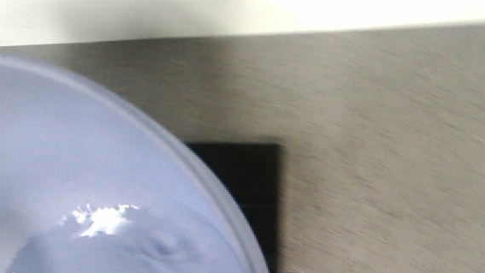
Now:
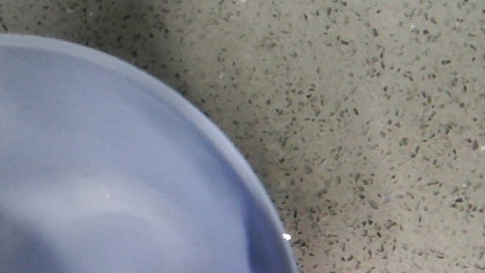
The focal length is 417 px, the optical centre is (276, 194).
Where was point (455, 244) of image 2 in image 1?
out of view
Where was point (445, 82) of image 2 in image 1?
out of view
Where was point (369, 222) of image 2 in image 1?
out of view
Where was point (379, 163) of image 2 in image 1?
out of view
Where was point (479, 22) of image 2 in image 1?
out of view
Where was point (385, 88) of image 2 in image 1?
out of view
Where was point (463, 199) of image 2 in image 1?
out of view
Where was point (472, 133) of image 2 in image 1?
out of view
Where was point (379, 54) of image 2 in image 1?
out of view
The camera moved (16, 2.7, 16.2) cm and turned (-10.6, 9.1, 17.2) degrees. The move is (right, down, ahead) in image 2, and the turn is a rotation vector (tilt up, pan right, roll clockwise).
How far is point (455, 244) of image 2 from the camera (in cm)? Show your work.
In image 1: out of view, so can't triangulate
Estimated depth: about 16.8 cm
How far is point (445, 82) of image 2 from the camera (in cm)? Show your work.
In image 1: out of view, so can't triangulate
Estimated depth: about 17.2 cm
